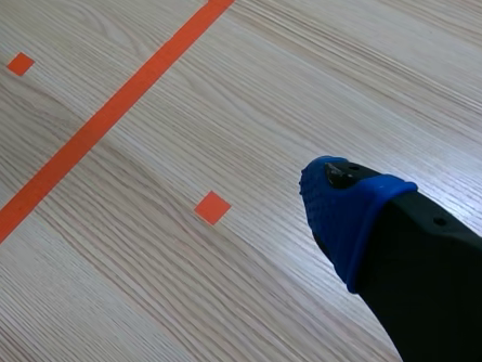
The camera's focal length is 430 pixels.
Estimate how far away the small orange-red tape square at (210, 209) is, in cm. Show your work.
Real size ≈ 2.0 cm
Edge pixels: (203, 218), (221, 198)
Size in pixels = √((221 - 203)² + (218 - 198)²) = 27 px
Distance from the camera = focal length × real size / size in pixels = 430 × 2.0 / 27 = 31.9 cm
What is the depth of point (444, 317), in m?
0.072
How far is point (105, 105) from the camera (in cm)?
36.0
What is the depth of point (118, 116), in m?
0.355
